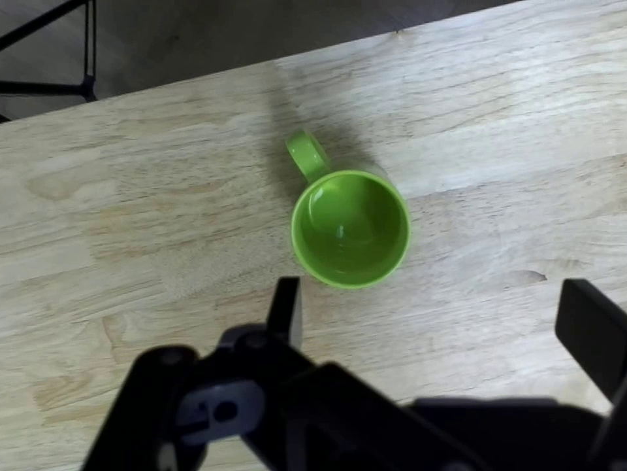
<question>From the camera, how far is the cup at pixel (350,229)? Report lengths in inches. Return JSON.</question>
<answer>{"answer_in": 16.5}</answer>
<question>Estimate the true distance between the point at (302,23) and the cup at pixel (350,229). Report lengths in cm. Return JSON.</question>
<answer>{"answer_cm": 76.5}</answer>
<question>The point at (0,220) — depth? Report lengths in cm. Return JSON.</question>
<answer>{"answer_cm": 45.3}</answer>
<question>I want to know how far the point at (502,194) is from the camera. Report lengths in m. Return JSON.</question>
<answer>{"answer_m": 0.414}</answer>
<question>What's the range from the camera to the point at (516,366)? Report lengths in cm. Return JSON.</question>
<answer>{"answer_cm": 45.7}</answer>
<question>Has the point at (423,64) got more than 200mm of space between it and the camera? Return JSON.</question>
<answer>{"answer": true}</answer>
